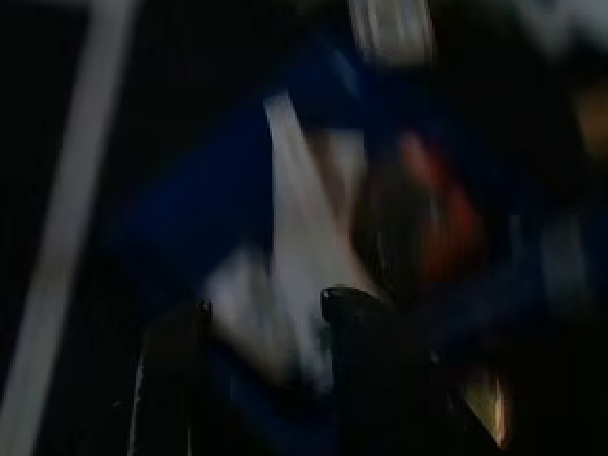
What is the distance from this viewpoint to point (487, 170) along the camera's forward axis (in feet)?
1.939

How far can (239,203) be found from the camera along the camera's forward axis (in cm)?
60.1

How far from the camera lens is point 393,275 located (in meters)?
0.584

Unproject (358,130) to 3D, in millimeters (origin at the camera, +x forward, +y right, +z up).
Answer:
(602, 36, 68)

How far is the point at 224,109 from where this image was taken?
61.1 centimetres

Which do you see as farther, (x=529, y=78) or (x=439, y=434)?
(x=529, y=78)

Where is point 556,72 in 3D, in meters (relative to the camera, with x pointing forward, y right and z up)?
(0.607, 0.172, 0.108)

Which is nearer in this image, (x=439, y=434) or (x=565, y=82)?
(x=439, y=434)

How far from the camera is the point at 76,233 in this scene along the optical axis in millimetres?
603

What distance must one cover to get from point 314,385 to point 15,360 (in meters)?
0.213

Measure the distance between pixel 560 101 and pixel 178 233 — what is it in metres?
0.280

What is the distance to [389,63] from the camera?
1.997 feet

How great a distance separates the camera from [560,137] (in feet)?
1.969

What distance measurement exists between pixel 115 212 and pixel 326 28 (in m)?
0.203

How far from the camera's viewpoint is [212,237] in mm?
599

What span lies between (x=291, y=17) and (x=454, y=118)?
13.8 cm

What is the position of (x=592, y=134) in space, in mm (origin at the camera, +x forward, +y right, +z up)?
(597, 191, 63)

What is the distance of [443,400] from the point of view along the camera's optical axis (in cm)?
8.2

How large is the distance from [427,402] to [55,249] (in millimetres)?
555

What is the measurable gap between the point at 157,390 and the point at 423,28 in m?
0.551

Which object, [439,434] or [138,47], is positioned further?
[138,47]
